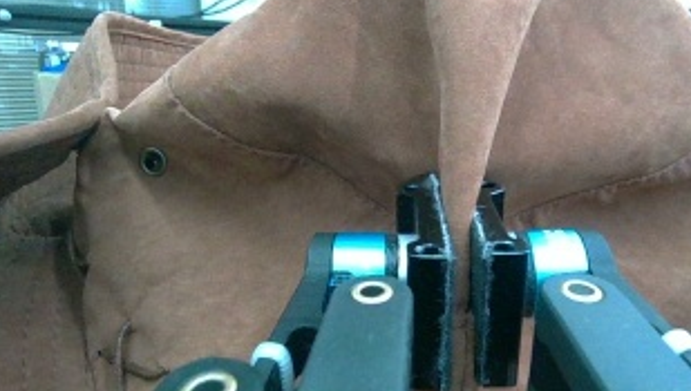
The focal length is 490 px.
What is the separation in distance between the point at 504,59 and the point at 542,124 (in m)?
0.037

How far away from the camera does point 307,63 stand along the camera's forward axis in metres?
0.141

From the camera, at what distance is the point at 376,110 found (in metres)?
0.140

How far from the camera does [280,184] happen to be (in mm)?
168

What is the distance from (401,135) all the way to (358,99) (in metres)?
0.016

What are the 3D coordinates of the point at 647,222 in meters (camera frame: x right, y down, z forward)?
(0.100, 0.009, 0.151)

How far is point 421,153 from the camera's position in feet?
0.457

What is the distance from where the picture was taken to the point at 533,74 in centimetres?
13.5

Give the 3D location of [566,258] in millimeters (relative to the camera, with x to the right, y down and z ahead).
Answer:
(38, 11, 79)

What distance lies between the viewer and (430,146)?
13.8 cm

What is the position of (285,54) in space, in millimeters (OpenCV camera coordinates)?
(-17, -40, 141)

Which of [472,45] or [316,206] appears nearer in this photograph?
[472,45]

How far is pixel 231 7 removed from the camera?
7.274 feet

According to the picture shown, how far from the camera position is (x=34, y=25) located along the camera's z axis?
93.0 centimetres

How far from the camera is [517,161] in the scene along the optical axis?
0.447 ft

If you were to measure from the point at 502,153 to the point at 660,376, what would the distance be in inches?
3.60

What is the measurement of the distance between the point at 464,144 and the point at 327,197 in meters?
0.068

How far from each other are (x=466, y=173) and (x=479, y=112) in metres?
0.014
